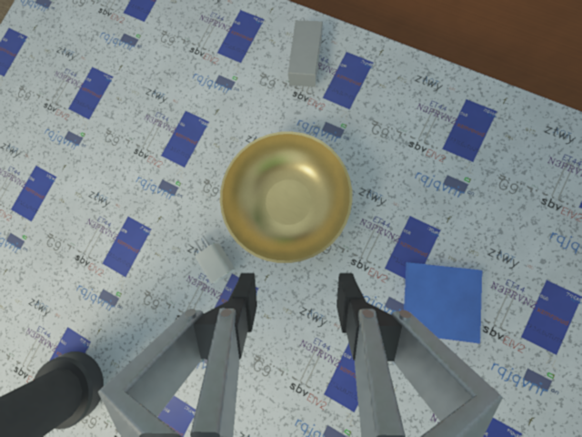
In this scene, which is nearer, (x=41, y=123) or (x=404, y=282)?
(x=404, y=282)

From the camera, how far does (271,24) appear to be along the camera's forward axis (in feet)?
1.213

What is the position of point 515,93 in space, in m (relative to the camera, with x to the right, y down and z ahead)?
(0.298, -0.166, 0.328)

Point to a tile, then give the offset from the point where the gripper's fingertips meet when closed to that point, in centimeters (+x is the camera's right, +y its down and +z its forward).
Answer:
(446,299), offset (18.7, 6.1, 16.7)

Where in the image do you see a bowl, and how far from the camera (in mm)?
(285, 197), 337 mm

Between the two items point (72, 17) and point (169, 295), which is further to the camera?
point (72, 17)

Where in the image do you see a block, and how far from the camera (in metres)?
[305,53], 0.331 metres

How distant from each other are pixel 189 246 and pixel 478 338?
1.265ft

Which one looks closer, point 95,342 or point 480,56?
point 95,342

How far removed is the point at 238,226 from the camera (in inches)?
12.33

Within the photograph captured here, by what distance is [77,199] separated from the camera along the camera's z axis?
369 mm

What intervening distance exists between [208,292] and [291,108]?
0.283 meters

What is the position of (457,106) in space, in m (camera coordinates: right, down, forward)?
(0.225, -0.151, 0.333)

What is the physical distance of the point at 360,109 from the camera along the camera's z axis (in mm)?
344

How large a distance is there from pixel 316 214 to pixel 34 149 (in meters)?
0.451

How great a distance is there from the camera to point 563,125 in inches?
12.54

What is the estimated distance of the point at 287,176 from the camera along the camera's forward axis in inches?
13.37

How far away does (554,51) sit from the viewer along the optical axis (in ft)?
1.573

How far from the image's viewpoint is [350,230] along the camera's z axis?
329mm

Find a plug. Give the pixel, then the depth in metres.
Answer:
(214, 260), 0.314 metres

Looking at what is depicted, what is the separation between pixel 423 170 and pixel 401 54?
0.170 m
